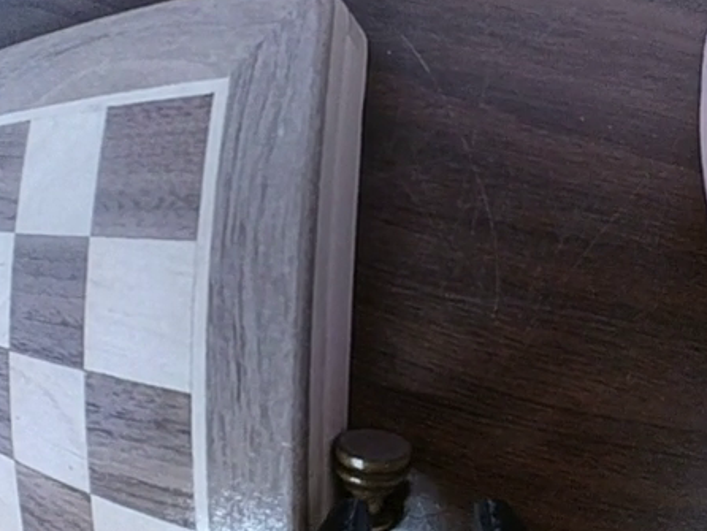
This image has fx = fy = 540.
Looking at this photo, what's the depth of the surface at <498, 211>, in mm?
Estimated at 108 mm.

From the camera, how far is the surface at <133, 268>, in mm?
Estimated at 107 mm.

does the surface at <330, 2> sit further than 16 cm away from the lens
Nope.

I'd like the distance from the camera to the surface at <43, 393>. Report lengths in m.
That's 0.115 m.

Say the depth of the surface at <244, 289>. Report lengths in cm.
9.8 cm.

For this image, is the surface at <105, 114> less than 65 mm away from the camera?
Nope.

